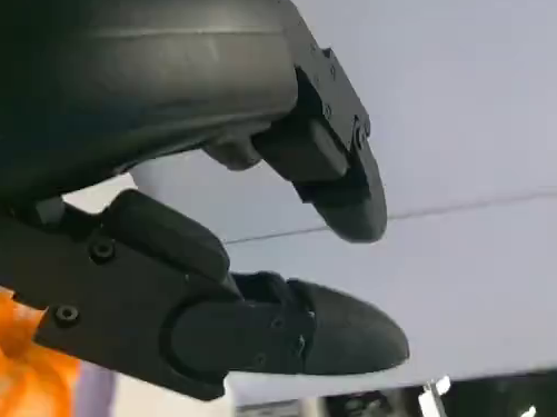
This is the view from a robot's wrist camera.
What distance is the surface at (388, 152) from the camera at in centimeters? 57.5 cm.
Tell me the distance from the viewpoint to the surface at (458, 138). In centimeters, please. 56.2 cm.
Please report the distance between the lens and the surface at (449, 271). In centimeters, please. 67.4 cm.
Need depth of the surface at (553, 384) from the camera. In centimeters, please. 274.6 cm.
Which of the surface at (122, 391) and the surface at (487, 404) is the camera farther from? The surface at (487, 404).
What's the range from the camera to the surface at (517, 410) in centimeters? 286.7 cm.
